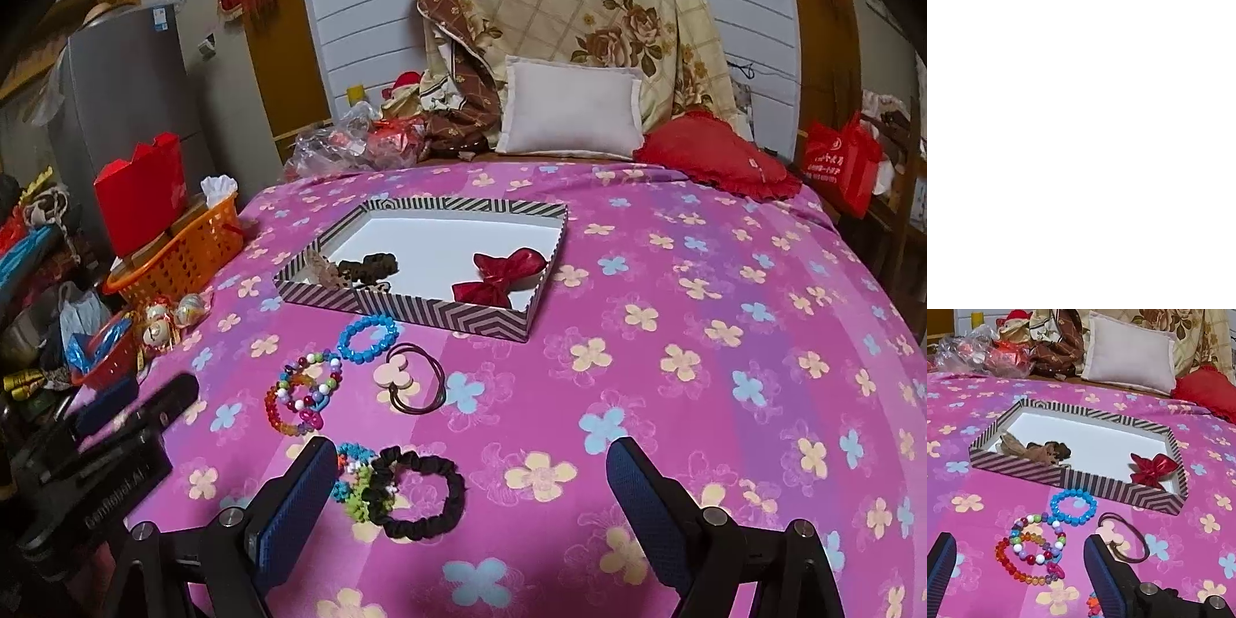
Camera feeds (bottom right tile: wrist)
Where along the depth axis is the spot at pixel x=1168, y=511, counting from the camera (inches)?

The camera is 13.5 in from the spot at pixel x=1168, y=511.

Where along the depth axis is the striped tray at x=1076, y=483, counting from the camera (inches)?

The camera is 13.6 in from the striped tray at x=1076, y=483.

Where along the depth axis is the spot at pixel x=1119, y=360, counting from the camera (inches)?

The camera is 38.8 in from the spot at pixel x=1119, y=360.

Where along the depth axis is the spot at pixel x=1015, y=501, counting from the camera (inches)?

The camera is 12.7 in from the spot at pixel x=1015, y=501.

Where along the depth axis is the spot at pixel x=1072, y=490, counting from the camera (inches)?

The camera is 13.7 in from the spot at pixel x=1072, y=490.

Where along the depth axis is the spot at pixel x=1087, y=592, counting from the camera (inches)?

The camera is 9.1 in from the spot at pixel x=1087, y=592.

